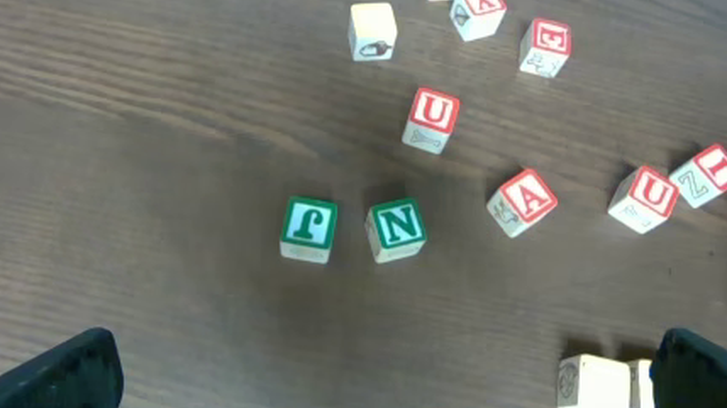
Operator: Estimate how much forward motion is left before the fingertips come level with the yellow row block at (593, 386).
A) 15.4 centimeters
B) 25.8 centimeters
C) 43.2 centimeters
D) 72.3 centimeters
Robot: A) 15.4 centimeters
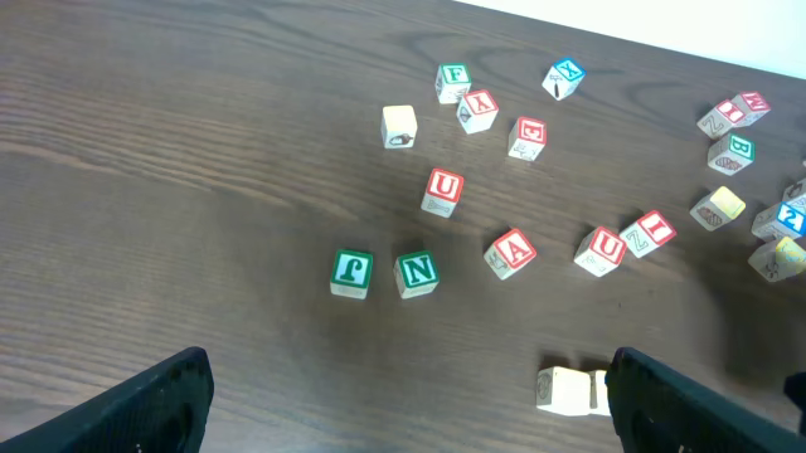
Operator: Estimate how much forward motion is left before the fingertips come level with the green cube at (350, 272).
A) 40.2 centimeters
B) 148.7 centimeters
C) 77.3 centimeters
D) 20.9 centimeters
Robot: D) 20.9 centimeters
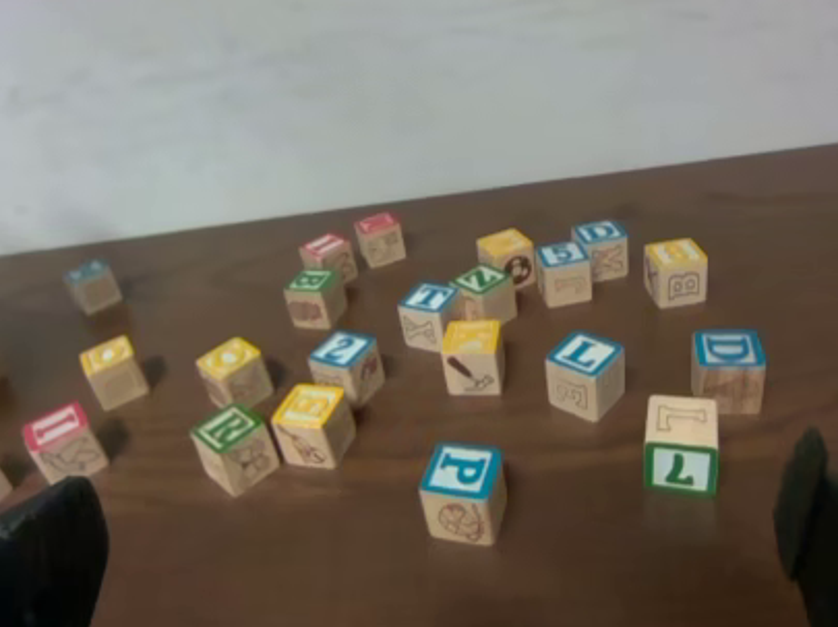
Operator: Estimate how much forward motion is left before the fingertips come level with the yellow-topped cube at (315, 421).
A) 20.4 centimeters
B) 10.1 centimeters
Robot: A) 20.4 centimeters
